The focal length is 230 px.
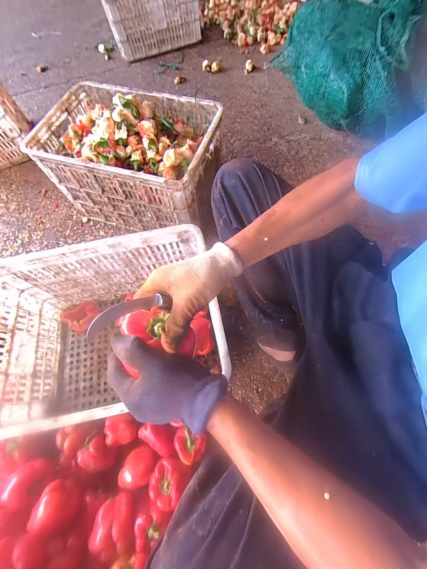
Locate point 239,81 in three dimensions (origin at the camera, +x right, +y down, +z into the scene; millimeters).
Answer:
(106, -840, 932)

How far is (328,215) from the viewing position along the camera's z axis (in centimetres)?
33.5

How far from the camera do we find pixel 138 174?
57.9cm

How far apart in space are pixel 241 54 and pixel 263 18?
12.9 centimetres

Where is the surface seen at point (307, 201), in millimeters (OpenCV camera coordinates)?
(129, -114, 308)

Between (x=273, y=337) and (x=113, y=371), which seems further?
(x=273, y=337)

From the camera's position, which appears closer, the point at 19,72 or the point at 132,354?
the point at 132,354

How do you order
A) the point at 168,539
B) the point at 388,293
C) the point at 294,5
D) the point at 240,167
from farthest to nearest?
the point at 294,5
the point at 240,167
the point at 388,293
the point at 168,539

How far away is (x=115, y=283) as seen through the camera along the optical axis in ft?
2.163

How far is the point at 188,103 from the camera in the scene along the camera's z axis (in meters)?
0.659

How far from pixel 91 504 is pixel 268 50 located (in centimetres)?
159.7

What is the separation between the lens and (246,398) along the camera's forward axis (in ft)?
2.058

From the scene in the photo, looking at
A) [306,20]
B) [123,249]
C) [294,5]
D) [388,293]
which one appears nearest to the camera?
[388,293]

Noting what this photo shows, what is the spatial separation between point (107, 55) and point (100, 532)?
1.690 meters

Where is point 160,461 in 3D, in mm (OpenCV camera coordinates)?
(-123, 408, 518)

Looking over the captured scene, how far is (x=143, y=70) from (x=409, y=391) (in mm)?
1400

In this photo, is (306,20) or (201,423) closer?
(201,423)

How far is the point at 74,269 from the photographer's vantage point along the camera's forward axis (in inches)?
22.00

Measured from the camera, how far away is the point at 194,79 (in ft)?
3.155

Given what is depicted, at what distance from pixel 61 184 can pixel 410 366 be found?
957 millimetres

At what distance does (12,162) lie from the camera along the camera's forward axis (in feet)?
3.096

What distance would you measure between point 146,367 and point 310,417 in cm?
22.2

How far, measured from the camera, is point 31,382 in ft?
1.850
